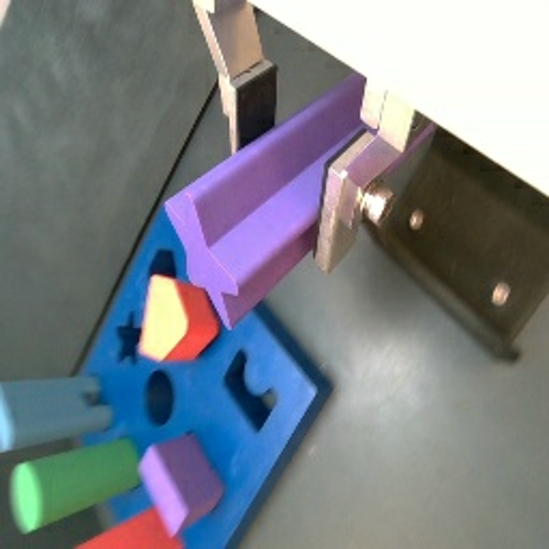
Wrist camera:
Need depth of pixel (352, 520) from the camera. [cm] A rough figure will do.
About 29cm
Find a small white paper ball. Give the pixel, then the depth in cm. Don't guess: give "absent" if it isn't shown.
absent
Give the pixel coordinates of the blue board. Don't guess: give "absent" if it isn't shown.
(258, 432)
